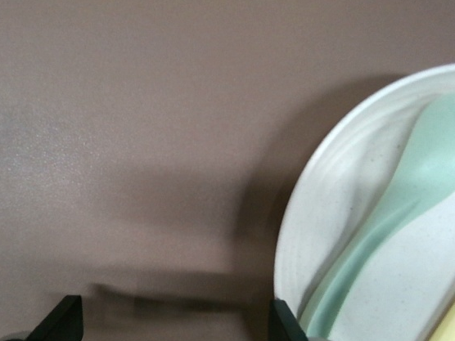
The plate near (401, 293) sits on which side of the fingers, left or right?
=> right
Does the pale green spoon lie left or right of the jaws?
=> right
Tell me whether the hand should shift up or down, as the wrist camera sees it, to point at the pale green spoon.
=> up
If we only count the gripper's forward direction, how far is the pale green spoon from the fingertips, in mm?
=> 8
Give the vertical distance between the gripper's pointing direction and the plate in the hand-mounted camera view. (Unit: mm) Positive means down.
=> -8
